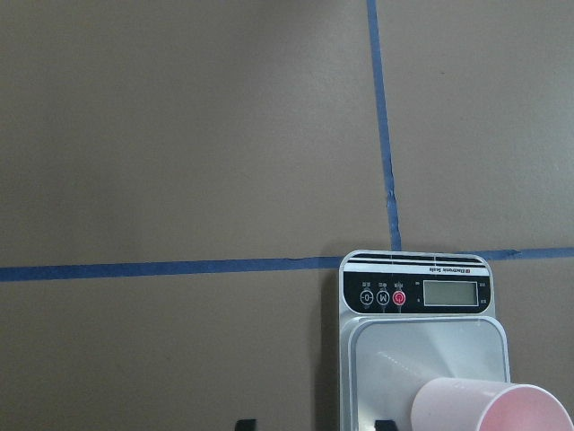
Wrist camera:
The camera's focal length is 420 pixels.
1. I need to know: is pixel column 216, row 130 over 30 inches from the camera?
no
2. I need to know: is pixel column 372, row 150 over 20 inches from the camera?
no
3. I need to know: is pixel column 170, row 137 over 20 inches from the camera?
no
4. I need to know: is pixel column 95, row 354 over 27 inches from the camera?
no
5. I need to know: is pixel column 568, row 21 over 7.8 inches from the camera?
yes
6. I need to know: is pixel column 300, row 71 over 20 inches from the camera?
no
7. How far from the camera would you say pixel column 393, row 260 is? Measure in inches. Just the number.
13.9
